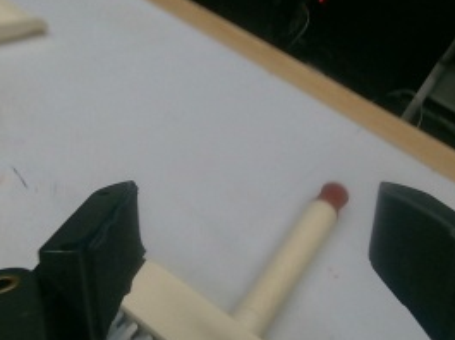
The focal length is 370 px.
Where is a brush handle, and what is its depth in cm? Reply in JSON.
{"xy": [260, 304], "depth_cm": 21.4}
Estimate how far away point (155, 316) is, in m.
0.181
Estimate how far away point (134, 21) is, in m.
0.446
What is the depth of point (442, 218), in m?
0.076
